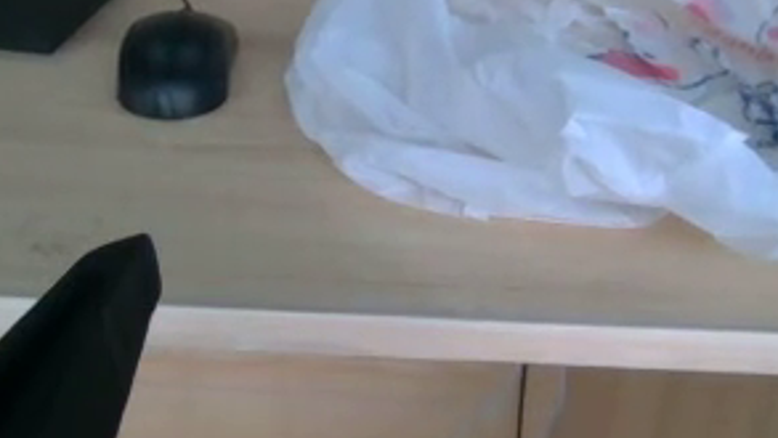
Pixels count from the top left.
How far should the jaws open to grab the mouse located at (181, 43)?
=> ~5.0 centimetres
